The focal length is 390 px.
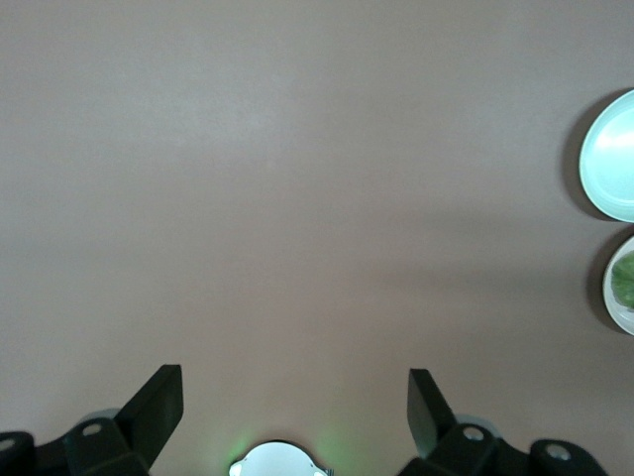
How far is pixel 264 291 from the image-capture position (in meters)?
0.654

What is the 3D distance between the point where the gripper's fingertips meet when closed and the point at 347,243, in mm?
471

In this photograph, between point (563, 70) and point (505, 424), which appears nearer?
point (563, 70)

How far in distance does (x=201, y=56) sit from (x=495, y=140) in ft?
1.525

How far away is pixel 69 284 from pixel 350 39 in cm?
62.1

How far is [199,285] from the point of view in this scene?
0.658m

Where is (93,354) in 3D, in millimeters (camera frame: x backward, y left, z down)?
(-698, 415, 206)

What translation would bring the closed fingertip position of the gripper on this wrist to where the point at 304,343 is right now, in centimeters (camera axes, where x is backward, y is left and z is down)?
(-50.6, 1.7, 11.4)

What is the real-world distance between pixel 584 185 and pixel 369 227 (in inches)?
12.74

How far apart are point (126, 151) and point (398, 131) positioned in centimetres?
43.4

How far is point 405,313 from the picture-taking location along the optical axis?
25.54 inches

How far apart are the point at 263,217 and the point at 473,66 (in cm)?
39.1

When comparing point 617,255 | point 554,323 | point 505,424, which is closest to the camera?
point 617,255

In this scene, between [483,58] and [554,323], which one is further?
[554,323]

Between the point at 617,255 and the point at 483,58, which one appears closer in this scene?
the point at 483,58

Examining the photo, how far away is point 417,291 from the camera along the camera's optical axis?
639 millimetres

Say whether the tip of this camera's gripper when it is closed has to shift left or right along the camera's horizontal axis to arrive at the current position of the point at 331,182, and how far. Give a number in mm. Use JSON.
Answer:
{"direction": "right", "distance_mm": 28}

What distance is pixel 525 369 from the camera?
659 mm

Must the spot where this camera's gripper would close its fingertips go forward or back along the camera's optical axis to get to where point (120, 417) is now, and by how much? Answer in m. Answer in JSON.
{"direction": "back", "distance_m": 0.048}

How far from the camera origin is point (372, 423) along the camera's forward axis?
0.696 metres

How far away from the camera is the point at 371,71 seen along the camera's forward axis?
22.45 inches

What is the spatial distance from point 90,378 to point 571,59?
3.147 feet

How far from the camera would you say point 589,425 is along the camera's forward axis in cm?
67.4

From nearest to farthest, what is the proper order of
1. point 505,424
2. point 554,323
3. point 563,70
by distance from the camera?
point 563,70 → point 554,323 → point 505,424

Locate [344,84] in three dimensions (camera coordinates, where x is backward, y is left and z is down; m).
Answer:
(-0.576, -0.036, -0.237)

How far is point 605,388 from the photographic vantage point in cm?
65.8

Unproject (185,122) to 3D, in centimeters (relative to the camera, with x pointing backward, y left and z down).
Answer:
(-60.1, 21.1, -18.8)
